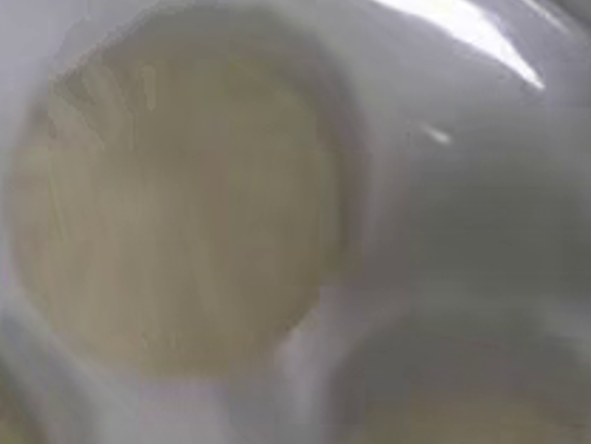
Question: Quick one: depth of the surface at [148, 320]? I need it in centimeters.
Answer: 23.3 cm

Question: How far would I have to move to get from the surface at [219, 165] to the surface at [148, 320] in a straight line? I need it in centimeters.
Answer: 4.2 cm

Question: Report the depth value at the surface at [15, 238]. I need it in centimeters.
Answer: 24.3 cm

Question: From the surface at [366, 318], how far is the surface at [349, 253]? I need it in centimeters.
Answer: 1.8 cm

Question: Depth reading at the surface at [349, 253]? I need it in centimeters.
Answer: 24.6 cm

